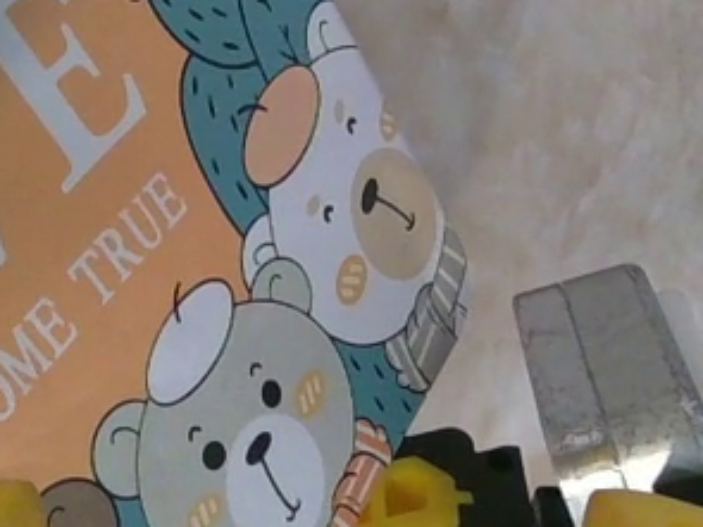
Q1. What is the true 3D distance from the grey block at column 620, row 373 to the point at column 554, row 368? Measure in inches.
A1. 0.4 in

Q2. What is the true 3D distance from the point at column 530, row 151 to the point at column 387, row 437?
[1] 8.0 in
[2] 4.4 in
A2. [1] 8.0 in

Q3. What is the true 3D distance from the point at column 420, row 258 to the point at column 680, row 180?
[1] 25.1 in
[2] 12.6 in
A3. [2] 12.6 in

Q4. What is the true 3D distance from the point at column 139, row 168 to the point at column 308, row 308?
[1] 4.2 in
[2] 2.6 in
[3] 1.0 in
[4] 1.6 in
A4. [4] 1.6 in

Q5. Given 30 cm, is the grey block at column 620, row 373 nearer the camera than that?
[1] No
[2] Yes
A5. [2] Yes

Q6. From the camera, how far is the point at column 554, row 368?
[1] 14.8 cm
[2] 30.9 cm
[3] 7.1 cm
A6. [1] 14.8 cm

